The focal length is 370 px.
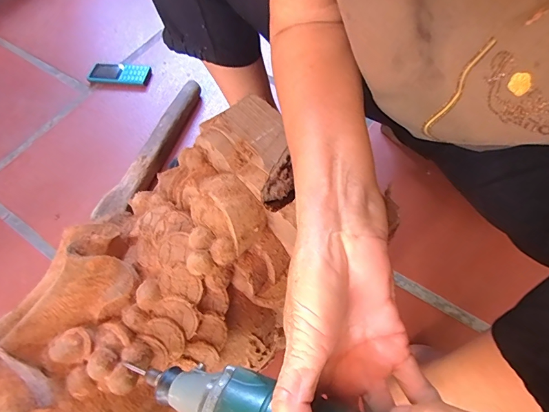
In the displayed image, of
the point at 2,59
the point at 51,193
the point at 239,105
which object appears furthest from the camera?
the point at 2,59

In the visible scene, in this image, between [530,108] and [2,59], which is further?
[2,59]

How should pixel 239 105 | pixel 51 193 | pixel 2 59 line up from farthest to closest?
pixel 2 59 → pixel 51 193 → pixel 239 105

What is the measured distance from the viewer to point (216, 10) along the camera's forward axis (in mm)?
378

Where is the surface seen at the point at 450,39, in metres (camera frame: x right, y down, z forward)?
(0.107, -0.101, 0.235)

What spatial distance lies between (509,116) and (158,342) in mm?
272

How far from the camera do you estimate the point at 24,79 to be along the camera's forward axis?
32.45 inches

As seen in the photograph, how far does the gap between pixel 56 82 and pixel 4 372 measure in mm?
751

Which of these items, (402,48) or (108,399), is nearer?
(402,48)

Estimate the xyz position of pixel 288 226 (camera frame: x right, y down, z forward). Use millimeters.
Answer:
(10, 16, 283)

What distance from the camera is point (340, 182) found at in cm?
24.2

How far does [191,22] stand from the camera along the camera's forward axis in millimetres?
380

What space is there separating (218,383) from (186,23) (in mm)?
343

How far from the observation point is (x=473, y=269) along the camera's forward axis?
21.95 inches

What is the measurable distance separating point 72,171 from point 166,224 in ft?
1.601

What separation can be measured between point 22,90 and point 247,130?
29.22 inches

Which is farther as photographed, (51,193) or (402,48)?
(51,193)

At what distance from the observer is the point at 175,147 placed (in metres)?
0.679

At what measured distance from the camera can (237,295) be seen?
0.298 meters

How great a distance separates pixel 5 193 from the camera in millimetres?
646

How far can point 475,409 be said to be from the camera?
30.1cm

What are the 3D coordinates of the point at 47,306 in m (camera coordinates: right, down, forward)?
(-0.178, 0.079, 0.276)

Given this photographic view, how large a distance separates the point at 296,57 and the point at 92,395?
30.6cm
